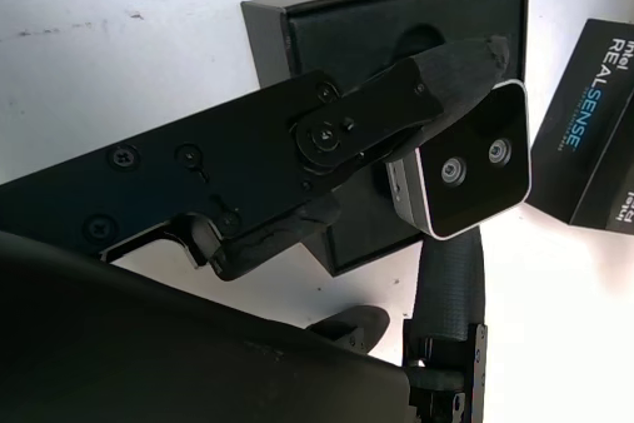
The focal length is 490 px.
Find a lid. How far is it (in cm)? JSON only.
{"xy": [609, 130], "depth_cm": 22.6}
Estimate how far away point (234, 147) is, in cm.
7.9
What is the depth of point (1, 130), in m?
0.14
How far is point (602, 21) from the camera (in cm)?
22.9
